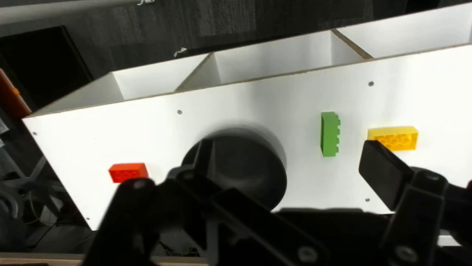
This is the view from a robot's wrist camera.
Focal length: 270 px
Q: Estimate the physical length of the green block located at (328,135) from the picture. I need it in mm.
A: 71mm
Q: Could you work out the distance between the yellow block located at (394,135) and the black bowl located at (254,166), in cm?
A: 22.2cm
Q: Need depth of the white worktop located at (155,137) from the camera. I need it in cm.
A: 48.9cm
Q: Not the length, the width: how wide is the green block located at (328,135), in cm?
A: 2.9cm
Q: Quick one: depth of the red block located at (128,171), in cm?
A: 50.8cm
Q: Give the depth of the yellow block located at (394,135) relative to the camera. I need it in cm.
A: 40.8cm
